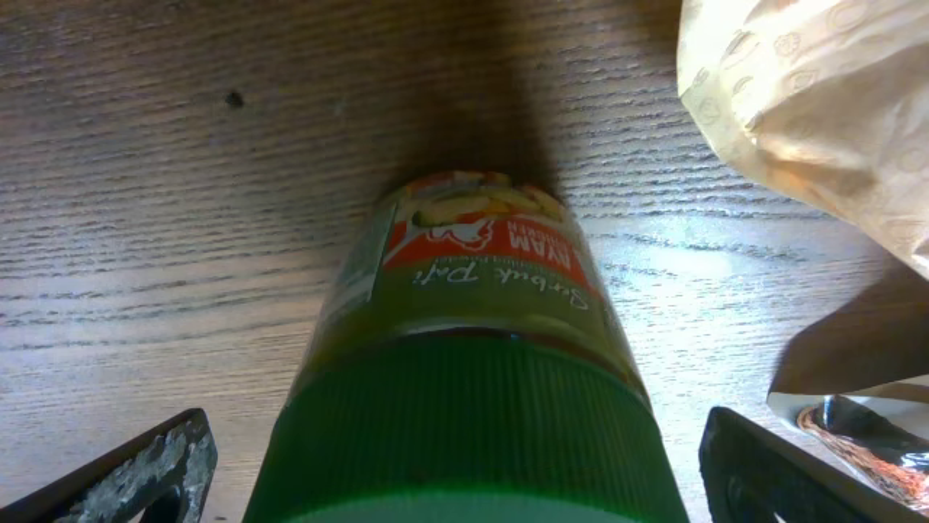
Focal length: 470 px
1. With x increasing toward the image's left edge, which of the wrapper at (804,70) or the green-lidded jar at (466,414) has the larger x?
the green-lidded jar
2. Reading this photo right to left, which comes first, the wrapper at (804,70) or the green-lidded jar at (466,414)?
the wrapper
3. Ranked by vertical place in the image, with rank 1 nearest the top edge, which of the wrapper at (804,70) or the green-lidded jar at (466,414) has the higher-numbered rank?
the green-lidded jar
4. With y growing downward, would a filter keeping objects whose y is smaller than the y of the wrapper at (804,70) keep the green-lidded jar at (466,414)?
no
